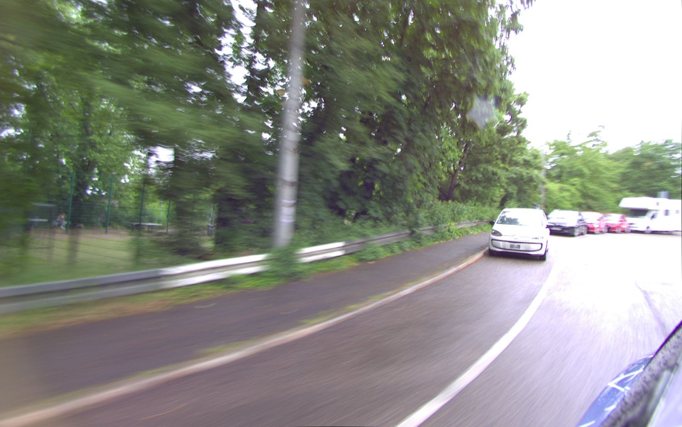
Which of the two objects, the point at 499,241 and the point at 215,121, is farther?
the point at 499,241

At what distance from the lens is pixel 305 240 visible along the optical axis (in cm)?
827

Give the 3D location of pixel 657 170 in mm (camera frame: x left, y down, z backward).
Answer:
(-34163, -3938, -37544)

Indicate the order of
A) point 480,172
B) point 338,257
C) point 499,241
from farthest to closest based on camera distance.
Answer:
point 480,172 → point 499,241 → point 338,257

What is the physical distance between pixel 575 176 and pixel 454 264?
29.9 m

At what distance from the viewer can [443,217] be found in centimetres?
1331

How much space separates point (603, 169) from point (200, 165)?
38.5m

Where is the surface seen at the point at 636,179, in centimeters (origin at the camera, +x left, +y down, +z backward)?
(-3290, -311, -3872)

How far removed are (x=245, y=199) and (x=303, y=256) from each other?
228 cm

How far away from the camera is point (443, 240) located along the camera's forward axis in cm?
1287

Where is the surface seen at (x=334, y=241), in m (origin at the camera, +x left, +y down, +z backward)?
(0.05, 0.76, -8.60)

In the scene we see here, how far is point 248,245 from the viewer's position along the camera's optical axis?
791 cm

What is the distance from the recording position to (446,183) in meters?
24.1

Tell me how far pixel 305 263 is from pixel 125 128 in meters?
4.04

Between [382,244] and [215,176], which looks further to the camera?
[382,244]

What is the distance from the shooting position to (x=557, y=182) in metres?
32.0

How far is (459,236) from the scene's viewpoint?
14457 mm

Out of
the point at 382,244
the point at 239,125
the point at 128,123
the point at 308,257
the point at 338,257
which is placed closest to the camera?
the point at 128,123

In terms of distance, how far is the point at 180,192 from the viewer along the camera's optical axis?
7.10 metres

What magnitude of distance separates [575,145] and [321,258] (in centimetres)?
3420

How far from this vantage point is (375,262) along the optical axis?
8486 mm

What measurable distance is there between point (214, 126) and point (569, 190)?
30.7 metres

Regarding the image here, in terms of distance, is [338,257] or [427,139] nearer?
[338,257]
